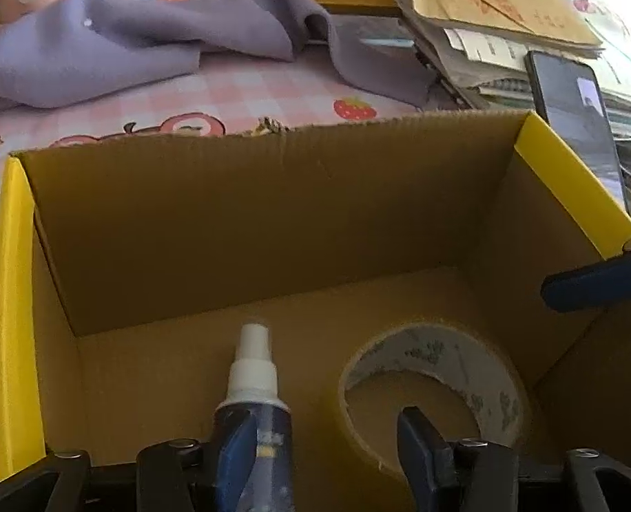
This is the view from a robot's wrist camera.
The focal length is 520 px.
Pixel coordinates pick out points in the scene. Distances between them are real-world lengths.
The distance from pixel (306, 382) to pixel (105, 423) is 0.100 meters.
As far as I can tell, pixel (211, 418) is 0.229 meters from the camera.
The distance from the camera to pixel (191, 409) is 0.231 meters.
The z-distance from the camera to pixel (336, 248) is 0.263 meters.
Of pixel (461, 6) and pixel (306, 382), the more distant from the viewpoint is pixel (461, 6).
Measured from the camera, pixel (105, 423) is 0.218 meters away.
The distance from pixel (211, 418) to pixel (191, 409) is 0.010 meters.
Seen from the camera, pixel (455, 116) lies at a depth of 0.224 meters.
